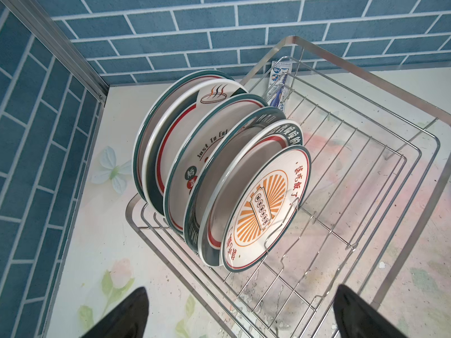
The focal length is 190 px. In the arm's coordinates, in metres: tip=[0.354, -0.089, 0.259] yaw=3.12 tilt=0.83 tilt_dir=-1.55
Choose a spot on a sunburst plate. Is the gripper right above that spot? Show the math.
Sunburst plate: pixel (265, 210)
Going straight down, the gripper lands at: (242, 273)
Error right in the image: about 0.032 m
Error up in the image: about 0.076 m
Image right, in the arm's axes = (cos(yaw), sin(yaw)) = (cos(3.12), sin(3.12)) = (-1.000, 0.022)
Image up, in the arm's axes = (-sin(yaw), cos(yaw)) = (-0.022, -1.000)
Move = error right * image right + error up * image up = 0.032 * (-1.000, 0.022) + 0.076 * (-0.022, -1.000) = (-0.034, -0.075) m
Goal = tip + move = (0.354, -0.089) + (-0.034, -0.075) = (0.320, -0.164) m
Length of the move = sqrt((-0.034)^2 + (-0.075)^2) = 0.082 m
Lined up (within 0.02 m)? 0.082 >= 0.02, so no
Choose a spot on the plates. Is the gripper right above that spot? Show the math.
Plates: pixel (220, 152)
Going straight down, the gripper lands at: (242, 273)
Error right in the image: about -0.019 m
Error up in the image: about 0.104 m
Image right, in the arm's axes = (cos(yaw), sin(yaw)) = (cos(3.12), sin(3.12)) = (-1.000, 0.022)
Image up, in the arm's axes = (-sin(yaw), cos(yaw)) = (-0.022, -1.000)
Move = error right * image right + error up * image up = -0.019 * (-1.000, 0.022) + 0.104 * (-0.022, -1.000) = (0.017, -0.104) m
Goal = tip + move = (0.354, -0.089) + (0.017, -0.104) = (0.371, -0.193) m
Length of the move = sqrt(0.017^2 + (-0.104)^2) = 0.105 m
Lined up (within 0.02 m)? 0.105 >= 0.02, so no
